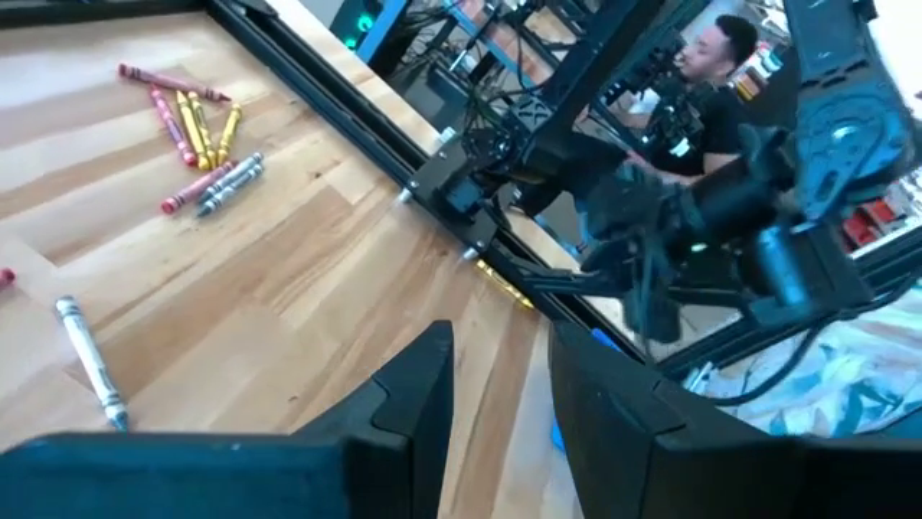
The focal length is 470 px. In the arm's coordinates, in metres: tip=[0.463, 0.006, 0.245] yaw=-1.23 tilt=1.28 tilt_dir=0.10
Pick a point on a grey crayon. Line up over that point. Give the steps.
Grey crayon: at (88, 359)
Going straight down, the gripper lands: below the picture
Gap right in the picture ~ -0.103 m
Gap up in the picture ~ 0.094 m
Picture right, in the arm's axes = (cos(yaw), sin(yaw)) = (cos(-1.23), sin(-1.23)) = (0.334, -0.942)
Picture up, in the arm's axes = (-sin(yaw), cos(yaw)) = (0.942, 0.334)
Move = gap right * picture right + gap up * picture up = -0.103 * (0.334, -0.942) + 0.094 * (0.942, 0.334) = (0.054, 0.128) m
New position = tip + move = (0.463, 0.006) + (0.054, 0.128) = (0.517, 0.134) m
Length of the move = sqrt(0.054**2 + 0.128**2) = 0.139 m
Already lined up (within 0.02 m)? 0.139 >= 0.02, so no
